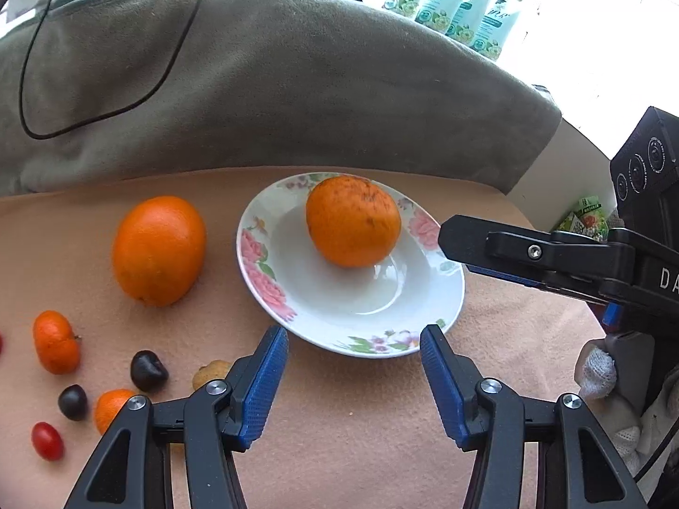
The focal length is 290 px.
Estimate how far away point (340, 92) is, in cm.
22.7
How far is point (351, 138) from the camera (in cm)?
27.9
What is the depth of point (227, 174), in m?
0.249
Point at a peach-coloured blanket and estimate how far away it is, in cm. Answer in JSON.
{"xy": [361, 437], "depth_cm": 14.9}
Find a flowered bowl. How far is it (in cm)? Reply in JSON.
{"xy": [286, 315], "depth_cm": 16.0}
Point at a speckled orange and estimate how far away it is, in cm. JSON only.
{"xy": [352, 220], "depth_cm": 20.0}
